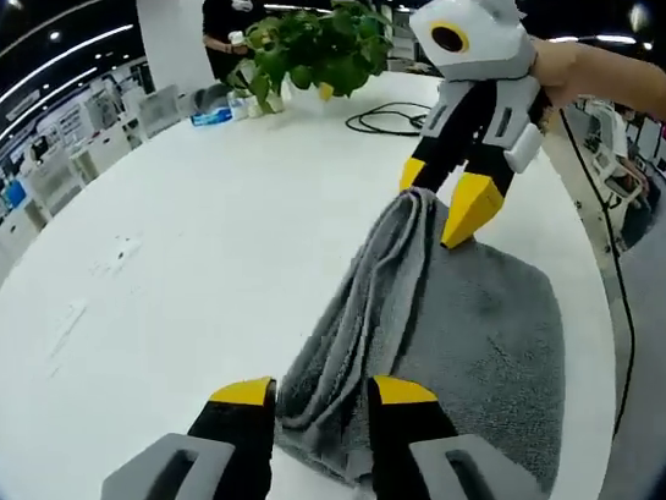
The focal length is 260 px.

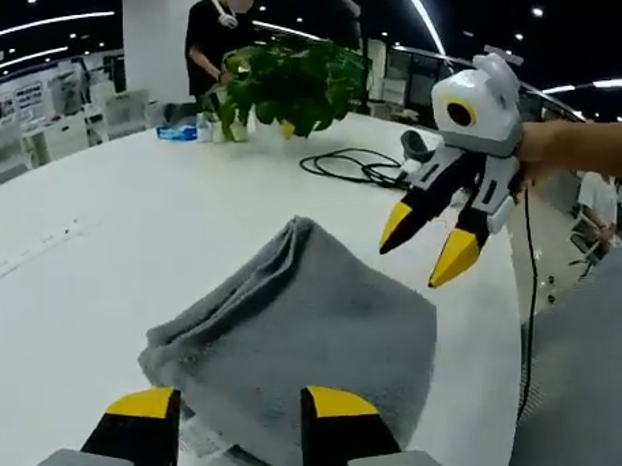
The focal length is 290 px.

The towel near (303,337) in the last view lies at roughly 193 millimetres from the camera.
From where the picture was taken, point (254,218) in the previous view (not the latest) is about 293 millimetres away.
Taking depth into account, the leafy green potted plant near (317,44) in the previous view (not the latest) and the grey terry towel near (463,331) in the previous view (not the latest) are 550 millimetres apart.
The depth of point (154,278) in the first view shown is 237 millimetres.
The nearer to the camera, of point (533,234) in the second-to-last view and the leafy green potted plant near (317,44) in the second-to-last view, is point (533,234) in the second-to-last view.
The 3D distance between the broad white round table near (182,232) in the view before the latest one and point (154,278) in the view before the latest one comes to 73 millimetres.
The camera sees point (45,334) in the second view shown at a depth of 172 millimetres.
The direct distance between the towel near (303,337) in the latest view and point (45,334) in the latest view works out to 242 millimetres.
